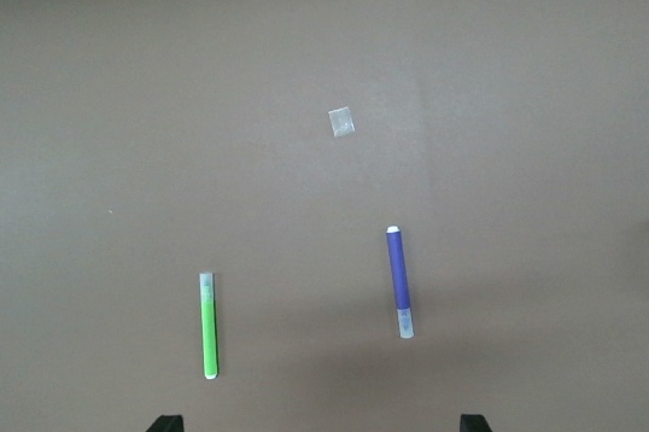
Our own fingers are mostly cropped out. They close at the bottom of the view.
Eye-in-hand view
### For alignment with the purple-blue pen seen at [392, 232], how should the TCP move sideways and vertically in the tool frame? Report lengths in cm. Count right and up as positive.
[5.6, 4.8]

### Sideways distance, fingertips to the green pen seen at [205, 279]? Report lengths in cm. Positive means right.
-16.9

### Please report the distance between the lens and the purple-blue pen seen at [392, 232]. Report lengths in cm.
54.1

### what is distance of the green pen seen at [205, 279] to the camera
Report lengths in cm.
56.8

